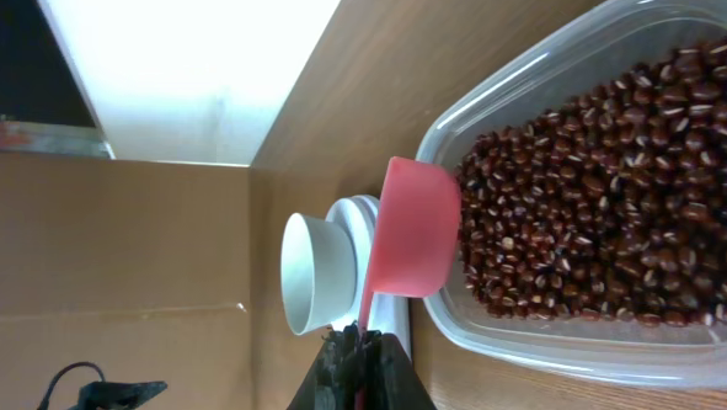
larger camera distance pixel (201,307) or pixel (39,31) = pixel (201,307)
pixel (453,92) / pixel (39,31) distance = 0.70 m
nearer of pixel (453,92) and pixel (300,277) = pixel (453,92)
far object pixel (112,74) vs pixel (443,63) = pixel (112,74)
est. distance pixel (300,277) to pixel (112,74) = 0.56 m
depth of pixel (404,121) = 0.39 m
